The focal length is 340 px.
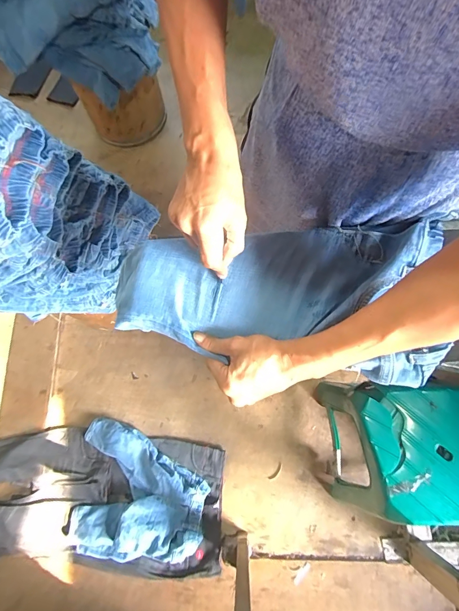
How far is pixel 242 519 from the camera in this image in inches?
45.12

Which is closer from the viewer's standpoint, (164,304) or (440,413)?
(164,304)

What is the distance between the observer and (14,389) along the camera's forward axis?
134.2cm

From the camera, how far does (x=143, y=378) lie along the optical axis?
1315 mm

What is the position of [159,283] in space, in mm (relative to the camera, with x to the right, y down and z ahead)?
(-94, -29, 452)

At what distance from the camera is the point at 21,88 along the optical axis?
2.040 meters

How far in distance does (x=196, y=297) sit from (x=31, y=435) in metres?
1.188

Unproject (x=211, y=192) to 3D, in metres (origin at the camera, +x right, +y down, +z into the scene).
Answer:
(-0.019, -0.120, 0.357)

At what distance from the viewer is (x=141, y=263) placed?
46.6cm

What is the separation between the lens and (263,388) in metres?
0.395

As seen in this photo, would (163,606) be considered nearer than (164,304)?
No

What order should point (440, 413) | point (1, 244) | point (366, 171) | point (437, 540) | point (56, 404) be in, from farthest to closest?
point (56, 404) > point (437, 540) > point (440, 413) > point (1, 244) > point (366, 171)

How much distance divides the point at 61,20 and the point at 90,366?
4.024 feet

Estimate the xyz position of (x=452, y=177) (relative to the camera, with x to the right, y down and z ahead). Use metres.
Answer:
(0.233, -0.134, 0.352)

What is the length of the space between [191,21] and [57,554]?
148.5cm

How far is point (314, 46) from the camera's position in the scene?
0.820 ft

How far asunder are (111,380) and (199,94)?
119.6cm

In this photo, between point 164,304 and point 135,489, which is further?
point 135,489

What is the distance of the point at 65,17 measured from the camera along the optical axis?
112.0cm

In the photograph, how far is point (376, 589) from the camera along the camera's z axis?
1.036m

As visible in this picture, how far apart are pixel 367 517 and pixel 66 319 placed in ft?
4.383

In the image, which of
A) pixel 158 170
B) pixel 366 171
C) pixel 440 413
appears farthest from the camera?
pixel 158 170

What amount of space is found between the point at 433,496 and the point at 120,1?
1735 mm
